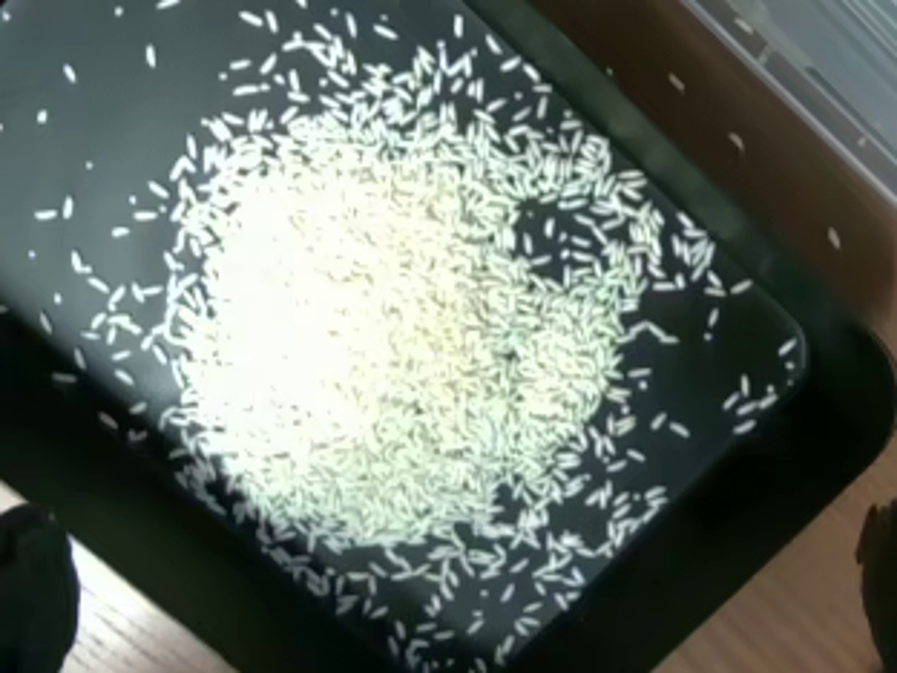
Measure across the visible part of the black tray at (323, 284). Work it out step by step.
Physical size ≈ 19.9 cm
Endpoints: (104, 553), (539, 21)
Apparent size = √((539 − 104)² + (553 − 21)²) = 687 px
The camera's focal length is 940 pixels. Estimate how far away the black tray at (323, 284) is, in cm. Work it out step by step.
Distance from the camera = focal length × physical size ÷ apparent size = 940 × 19.9 ÷ 687 = 27.2 cm
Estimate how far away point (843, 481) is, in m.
0.255
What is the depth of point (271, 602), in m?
0.292
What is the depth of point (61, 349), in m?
0.281
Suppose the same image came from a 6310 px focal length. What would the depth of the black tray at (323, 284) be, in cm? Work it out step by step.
Distance from the camera = focal length × physical size ÷ apparent size = 6310 × 19.9 ÷ 687 = 182.8 cm
